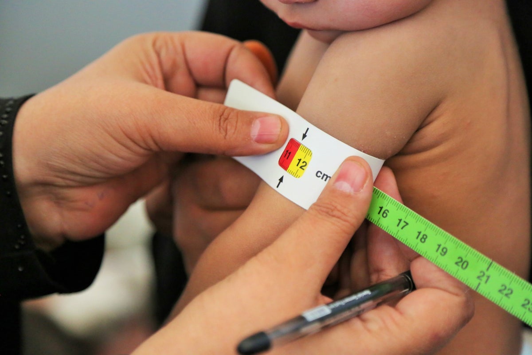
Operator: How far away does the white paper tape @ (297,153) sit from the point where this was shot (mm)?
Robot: 275
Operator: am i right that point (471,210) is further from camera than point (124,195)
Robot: no
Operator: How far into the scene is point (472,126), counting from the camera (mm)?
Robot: 275
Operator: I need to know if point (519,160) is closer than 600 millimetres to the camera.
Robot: yes
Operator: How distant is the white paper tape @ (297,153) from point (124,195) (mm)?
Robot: 127
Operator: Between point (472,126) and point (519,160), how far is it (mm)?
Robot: 41
